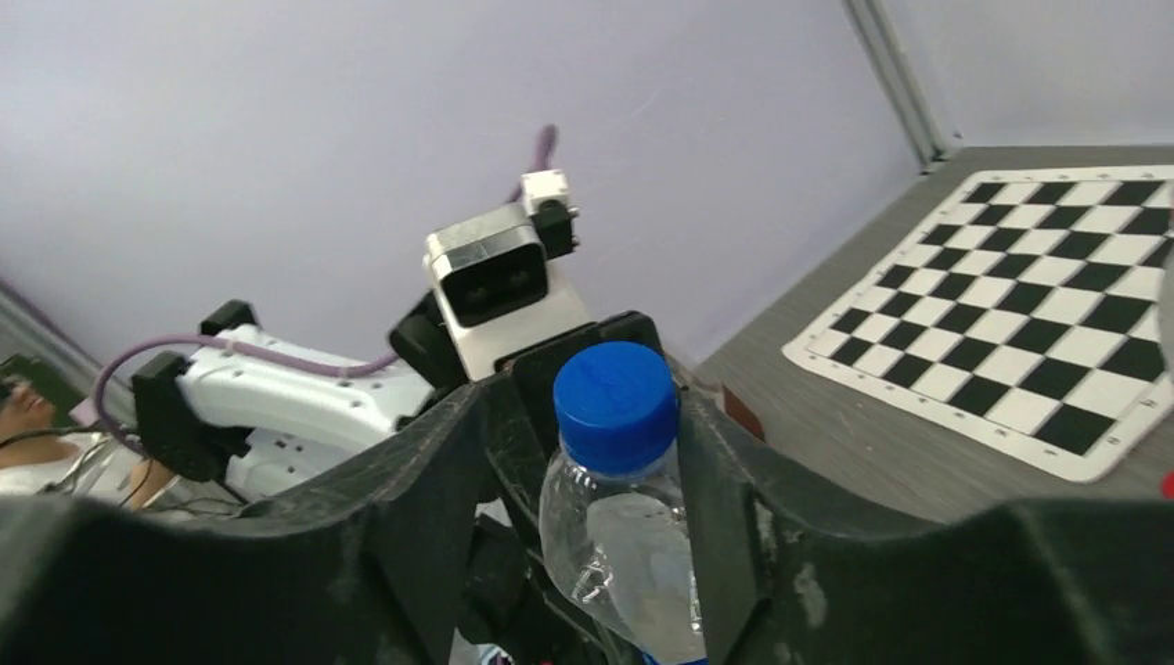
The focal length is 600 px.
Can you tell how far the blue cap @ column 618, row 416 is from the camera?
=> 13.5 centimeters.
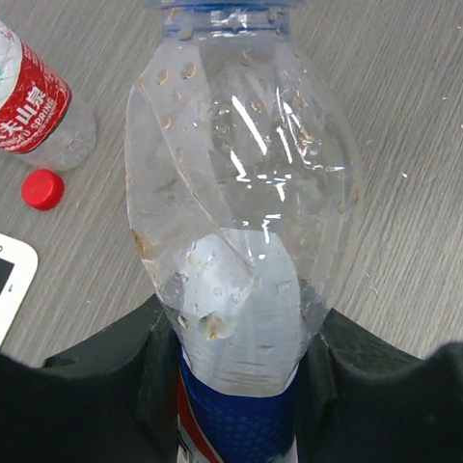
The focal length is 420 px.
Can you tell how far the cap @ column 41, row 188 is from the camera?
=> 31.9 centimeters.
